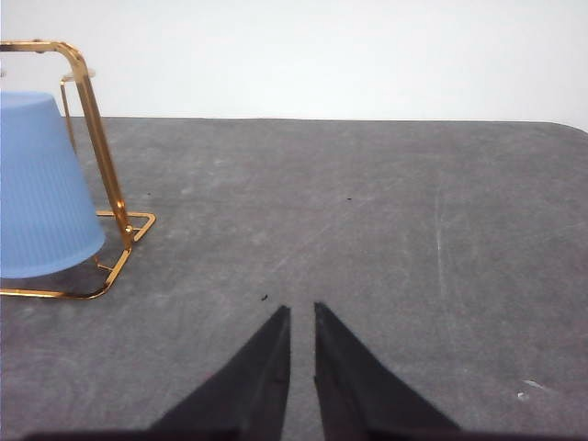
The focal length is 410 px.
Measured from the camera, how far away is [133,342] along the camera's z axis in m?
0.280

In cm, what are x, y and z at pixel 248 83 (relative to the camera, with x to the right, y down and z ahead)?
(-8.7, -22.2, 67.8)

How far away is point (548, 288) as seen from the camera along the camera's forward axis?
1.068ft

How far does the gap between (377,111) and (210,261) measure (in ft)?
1.450

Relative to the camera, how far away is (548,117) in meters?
0.671

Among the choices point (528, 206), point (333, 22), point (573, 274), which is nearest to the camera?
point (573, 274)

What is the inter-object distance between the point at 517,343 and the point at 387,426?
0.252m

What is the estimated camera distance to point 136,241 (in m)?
0.382

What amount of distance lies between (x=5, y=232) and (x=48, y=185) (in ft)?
0.126

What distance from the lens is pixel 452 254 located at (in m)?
0.363

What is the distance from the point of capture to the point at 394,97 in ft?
2.211

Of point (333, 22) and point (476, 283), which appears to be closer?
point (476, 283)

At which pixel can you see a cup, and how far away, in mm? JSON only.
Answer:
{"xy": [41, 184], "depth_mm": 265}

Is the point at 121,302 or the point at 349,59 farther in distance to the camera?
the point at 349,59

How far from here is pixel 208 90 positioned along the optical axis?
27.11 inches

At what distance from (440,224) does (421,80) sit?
1.113 ft

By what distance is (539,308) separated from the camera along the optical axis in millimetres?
306

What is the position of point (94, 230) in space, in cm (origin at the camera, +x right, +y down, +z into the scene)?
(-15.0, 0.8, 30.3)
